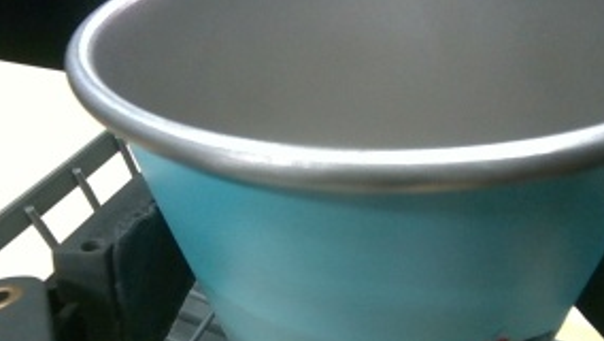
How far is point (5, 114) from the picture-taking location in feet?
1.352

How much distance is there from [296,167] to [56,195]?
0.150 m

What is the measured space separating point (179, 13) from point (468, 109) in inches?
2.52

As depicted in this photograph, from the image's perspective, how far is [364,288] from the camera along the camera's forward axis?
5.1 centimetres

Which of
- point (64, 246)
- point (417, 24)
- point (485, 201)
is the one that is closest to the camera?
point (485, 201)

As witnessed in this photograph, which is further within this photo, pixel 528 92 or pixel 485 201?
pixel 528 92

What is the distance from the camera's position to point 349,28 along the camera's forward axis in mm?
106

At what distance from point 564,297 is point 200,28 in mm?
76

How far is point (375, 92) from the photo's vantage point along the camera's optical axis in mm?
114

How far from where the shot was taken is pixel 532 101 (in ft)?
0.290

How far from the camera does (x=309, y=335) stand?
0.201ft

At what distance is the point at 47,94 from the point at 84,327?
421 millimetres

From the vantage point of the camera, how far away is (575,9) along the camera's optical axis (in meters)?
0.078

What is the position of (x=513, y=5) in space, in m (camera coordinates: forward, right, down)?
(0.087, 0.042, -0.032)

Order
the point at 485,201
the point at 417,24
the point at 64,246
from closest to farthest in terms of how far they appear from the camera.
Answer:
the point at 485,201 < the point at 64,246 < the point at 417,24

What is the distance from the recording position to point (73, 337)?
0.227ft

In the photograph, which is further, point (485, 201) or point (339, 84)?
point (339, 84)

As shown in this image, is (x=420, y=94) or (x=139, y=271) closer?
(x=139, y=271)

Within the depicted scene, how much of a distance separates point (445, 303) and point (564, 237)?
0.049 feet

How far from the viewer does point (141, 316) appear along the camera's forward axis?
0.247 feet

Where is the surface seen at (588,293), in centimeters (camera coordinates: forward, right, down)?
(8.2, 5.2, 2.2)

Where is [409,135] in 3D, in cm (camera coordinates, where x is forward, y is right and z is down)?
(11.6, 2.7, -0.9)

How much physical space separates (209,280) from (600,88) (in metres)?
0.071
